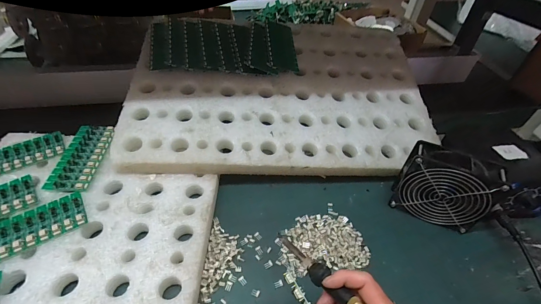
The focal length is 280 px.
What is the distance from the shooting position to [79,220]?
379 mm

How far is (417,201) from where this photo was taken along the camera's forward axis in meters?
0.43

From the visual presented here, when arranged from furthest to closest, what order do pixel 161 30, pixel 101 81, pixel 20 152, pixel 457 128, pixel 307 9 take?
pixel 307 9
pixel 101 81
pixel 161 30
pixel 457 128
pixel 20 152

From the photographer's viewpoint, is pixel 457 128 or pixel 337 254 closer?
pixel 337 254

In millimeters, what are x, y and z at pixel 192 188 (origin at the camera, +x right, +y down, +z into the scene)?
(-123, 57, 440)

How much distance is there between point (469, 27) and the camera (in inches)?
25.29

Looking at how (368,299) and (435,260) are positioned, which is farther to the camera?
(435,260)

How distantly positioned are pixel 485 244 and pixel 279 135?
14.18 inches

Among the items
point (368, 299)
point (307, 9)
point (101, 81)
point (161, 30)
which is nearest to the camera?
point (368, 299)

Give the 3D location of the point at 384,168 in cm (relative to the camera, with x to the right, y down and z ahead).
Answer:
(19.2, 2.7, 47.1)

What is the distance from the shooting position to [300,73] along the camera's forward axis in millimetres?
560

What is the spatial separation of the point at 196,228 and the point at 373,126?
352 millimetres

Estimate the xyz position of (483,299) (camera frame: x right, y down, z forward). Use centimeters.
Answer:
(28.4, 19.7, 37.4)

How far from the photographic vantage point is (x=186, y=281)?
338 mm

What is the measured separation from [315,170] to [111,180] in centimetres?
32.2

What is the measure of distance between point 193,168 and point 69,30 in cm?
47.9

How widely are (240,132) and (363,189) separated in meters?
0.24

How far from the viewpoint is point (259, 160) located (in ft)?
1.46

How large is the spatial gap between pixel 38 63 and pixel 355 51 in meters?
0.75

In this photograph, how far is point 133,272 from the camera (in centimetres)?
34.1

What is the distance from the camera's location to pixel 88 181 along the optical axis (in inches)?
16.55

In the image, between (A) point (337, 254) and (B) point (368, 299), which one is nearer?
(B) point (368, 299)

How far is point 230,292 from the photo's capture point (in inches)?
14.18
